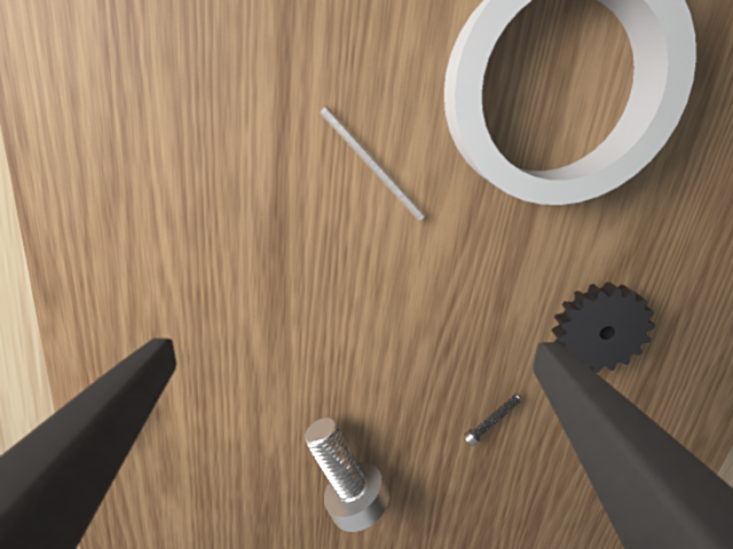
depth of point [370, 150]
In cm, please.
21.6 cm
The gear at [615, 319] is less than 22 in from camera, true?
yes
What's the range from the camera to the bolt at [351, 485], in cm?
26.1 cm
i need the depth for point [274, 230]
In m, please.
0.230 m
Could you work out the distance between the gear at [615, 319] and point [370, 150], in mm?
159 mm
